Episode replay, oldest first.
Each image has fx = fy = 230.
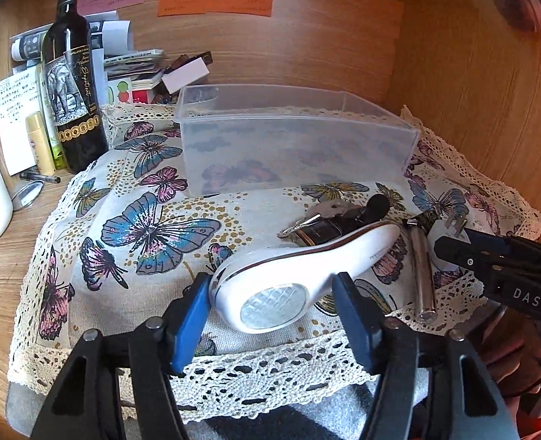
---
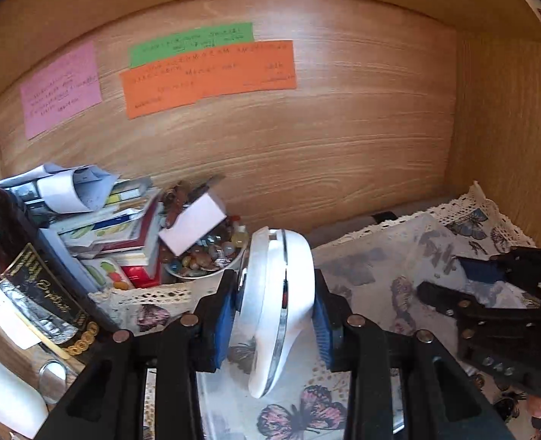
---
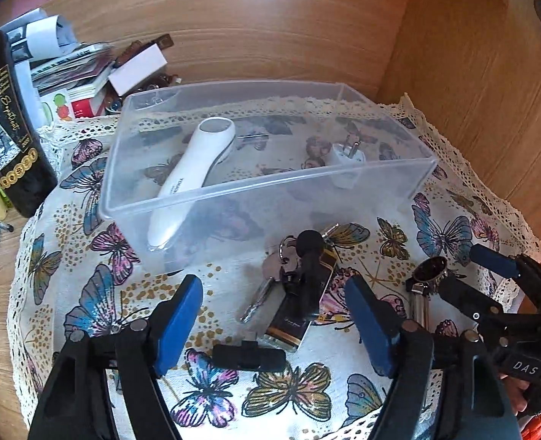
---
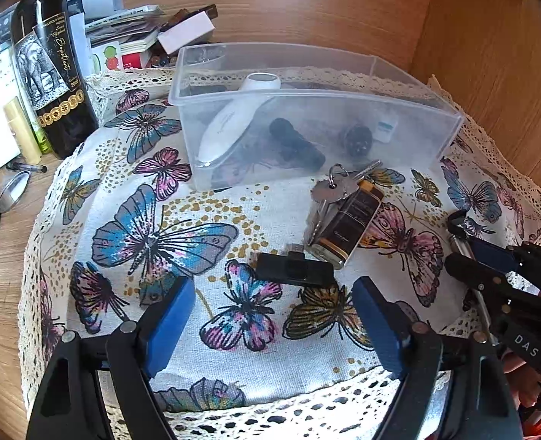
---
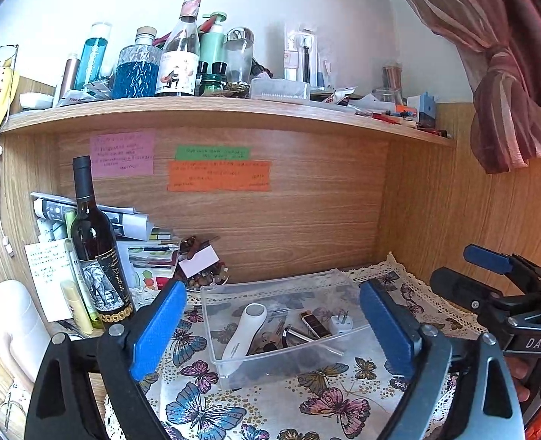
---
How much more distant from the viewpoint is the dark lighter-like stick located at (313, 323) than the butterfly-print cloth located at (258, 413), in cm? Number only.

16.0

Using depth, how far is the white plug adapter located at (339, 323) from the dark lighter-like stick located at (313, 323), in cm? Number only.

4.9

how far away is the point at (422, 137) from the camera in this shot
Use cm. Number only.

30.2

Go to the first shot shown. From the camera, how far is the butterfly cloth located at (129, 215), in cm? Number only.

17.1

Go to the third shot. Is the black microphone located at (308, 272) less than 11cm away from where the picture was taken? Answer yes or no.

no

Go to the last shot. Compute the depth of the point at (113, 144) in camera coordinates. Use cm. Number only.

36.4

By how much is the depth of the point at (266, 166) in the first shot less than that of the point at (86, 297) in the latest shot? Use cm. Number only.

8.4

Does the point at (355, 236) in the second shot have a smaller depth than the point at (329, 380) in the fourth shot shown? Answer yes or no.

no

